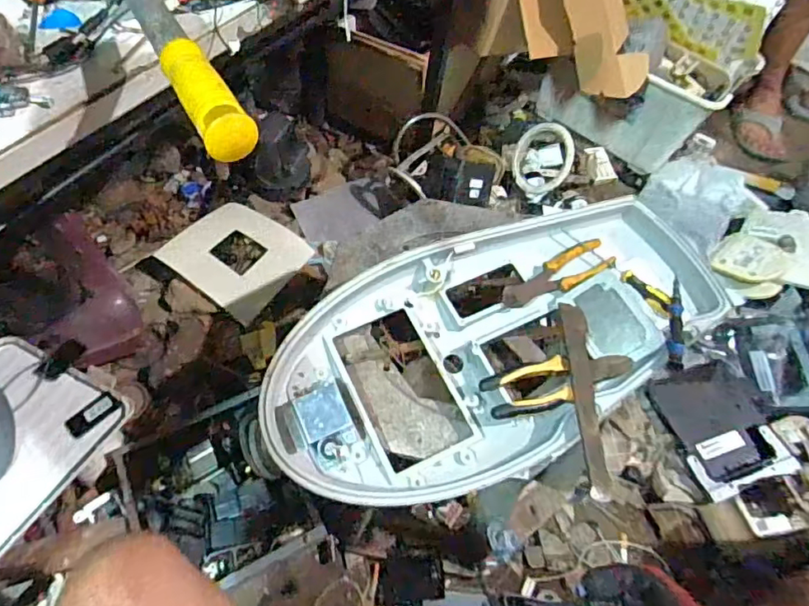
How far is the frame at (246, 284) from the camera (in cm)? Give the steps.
Edges: (190, 225), (277, 294)
Physical span ≈ 24.3 cm
Span in pixels = sqrt((277 - 190)^2 + (294 - 225)^2) = 111 px
Focal length ≈ 550 px
Distance = focal length * physical span / span in pixels = 550 * 24.3 / 111 = 120.4 cm
